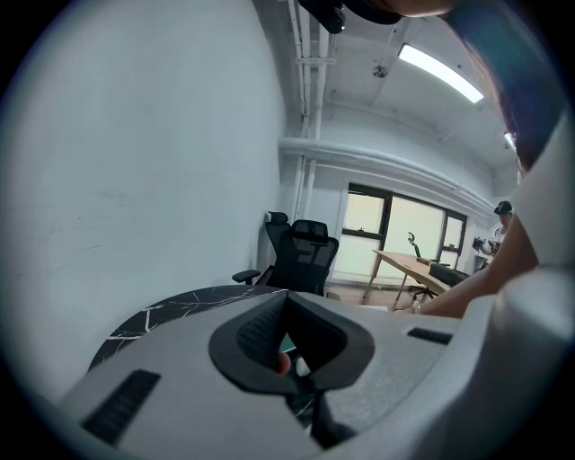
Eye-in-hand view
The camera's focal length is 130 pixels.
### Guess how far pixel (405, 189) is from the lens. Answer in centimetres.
about 213.6 centimetres

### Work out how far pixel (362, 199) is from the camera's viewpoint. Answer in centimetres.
about 238.0 centimetres

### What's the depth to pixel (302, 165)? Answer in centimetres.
about 203.9 centimetres

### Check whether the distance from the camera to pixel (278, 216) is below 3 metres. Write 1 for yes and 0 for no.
1

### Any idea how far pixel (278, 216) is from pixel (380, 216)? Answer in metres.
about 2.055 metres

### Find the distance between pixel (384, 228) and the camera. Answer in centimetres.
about 236.9 centimetres

